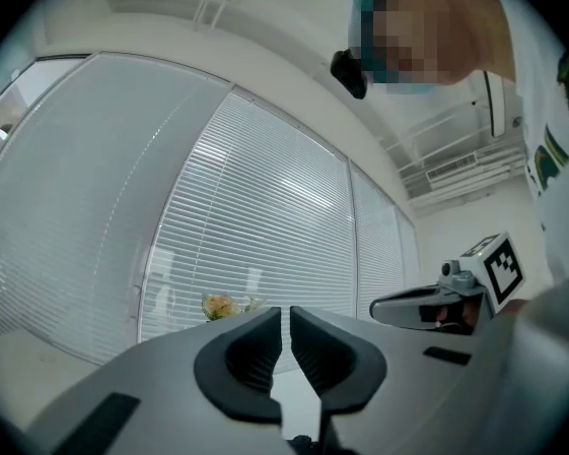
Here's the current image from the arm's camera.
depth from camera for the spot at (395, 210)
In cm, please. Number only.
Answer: 184.3
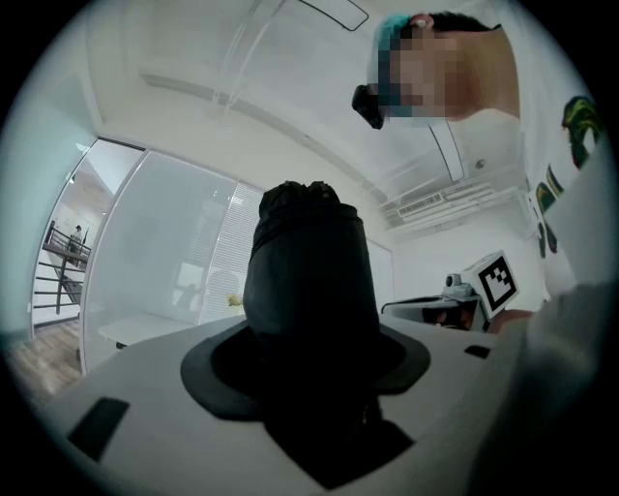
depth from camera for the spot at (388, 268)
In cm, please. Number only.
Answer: 300.2
